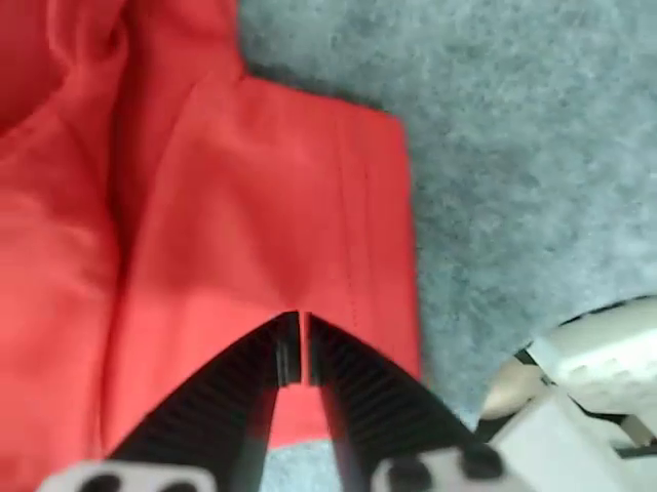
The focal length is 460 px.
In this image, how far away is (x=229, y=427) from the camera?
0.089 m

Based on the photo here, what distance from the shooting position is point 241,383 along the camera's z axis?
0.102 m

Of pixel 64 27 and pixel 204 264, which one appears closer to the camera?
pixel 64 27

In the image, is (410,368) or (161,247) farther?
(410,368)

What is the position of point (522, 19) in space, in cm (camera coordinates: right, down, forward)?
(4.5, -5.2, 10.7)

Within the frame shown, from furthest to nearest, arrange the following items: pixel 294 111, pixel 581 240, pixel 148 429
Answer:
pixel 581 240
pixel 294 111
pixel 148 429

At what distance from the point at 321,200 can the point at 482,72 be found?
0.049 m

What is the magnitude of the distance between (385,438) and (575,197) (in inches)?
3.25

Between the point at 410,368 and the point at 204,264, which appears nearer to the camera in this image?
the point at 204,264

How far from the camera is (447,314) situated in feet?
0.458

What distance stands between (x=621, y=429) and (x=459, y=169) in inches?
4.42

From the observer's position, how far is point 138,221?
111mm

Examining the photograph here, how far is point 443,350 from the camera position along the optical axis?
0.482 ft

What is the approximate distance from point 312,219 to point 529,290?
67mm

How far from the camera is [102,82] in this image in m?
0.094

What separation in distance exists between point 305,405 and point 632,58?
129mm

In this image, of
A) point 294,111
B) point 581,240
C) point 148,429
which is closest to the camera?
point 148,429

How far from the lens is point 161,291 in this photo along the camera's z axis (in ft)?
0.395

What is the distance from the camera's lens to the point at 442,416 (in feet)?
0.294

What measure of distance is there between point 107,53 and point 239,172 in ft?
0.117

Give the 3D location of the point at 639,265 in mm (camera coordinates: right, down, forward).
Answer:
(88, 5, 131)

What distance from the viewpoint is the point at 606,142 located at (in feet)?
0.389

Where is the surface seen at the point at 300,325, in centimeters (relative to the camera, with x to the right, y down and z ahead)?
(-0.7, 2.2, 12.8)
